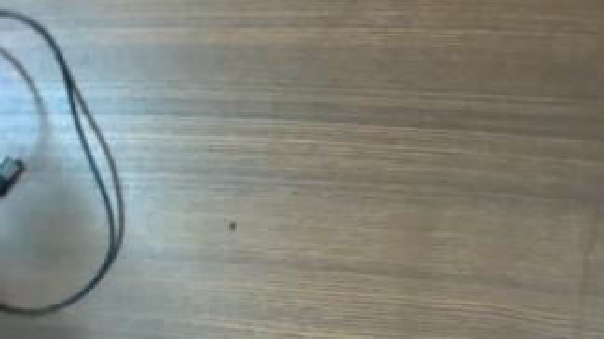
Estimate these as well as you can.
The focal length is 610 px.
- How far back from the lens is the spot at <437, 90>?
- 40.4 centimetres
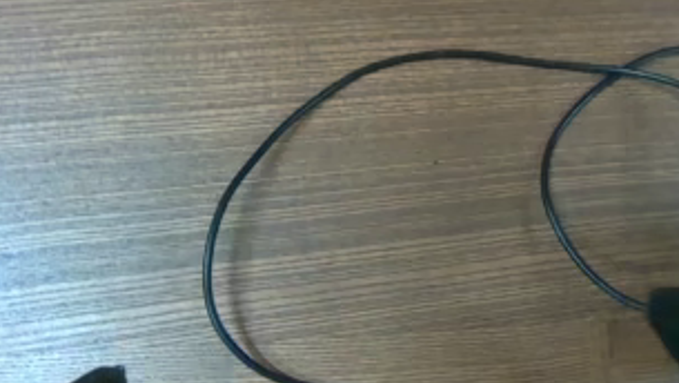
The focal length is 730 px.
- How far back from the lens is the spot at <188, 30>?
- 33.3 centimetres
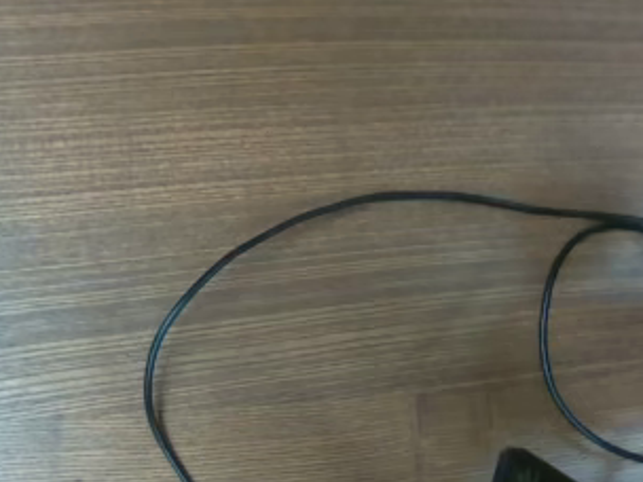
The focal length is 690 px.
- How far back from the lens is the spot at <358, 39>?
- 37.0 centimetres
